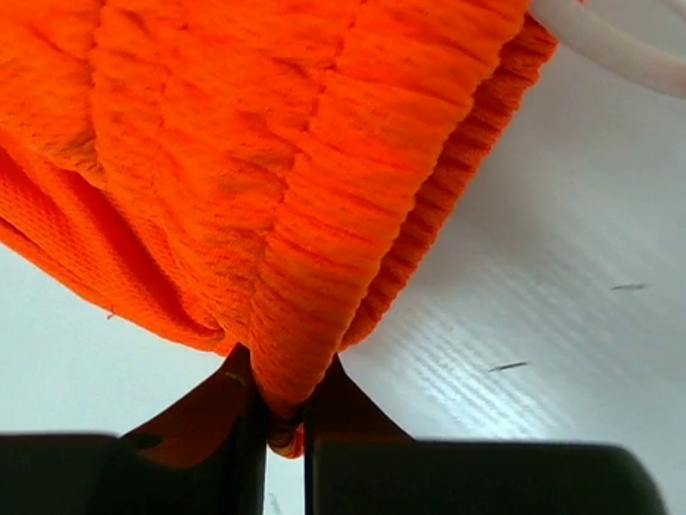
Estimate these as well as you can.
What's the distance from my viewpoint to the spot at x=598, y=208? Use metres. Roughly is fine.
0.14 m
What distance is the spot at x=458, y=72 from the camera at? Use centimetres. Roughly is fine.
8 cm
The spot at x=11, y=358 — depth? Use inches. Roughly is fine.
8 in
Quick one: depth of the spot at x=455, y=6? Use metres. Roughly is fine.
0.08 m
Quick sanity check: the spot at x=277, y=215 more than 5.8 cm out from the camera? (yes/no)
yes
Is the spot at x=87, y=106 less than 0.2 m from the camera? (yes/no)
yes
